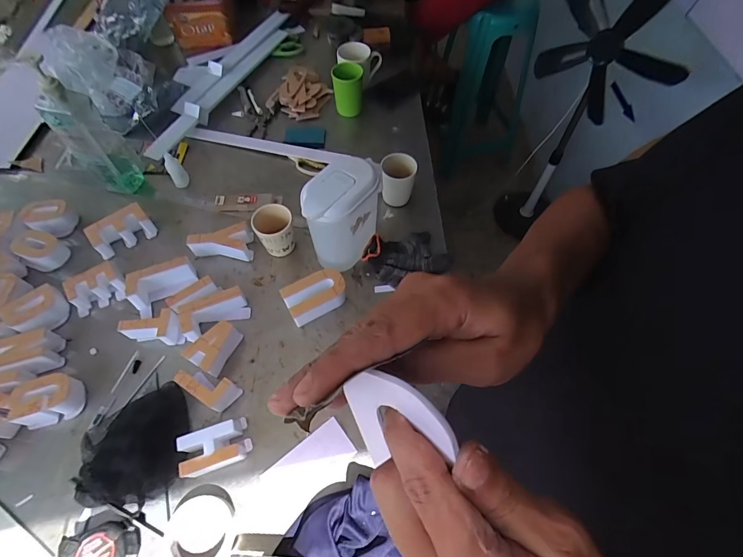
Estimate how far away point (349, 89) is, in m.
0.906
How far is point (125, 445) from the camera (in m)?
0.535
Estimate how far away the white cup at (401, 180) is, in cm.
80.2
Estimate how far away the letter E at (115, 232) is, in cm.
76.7
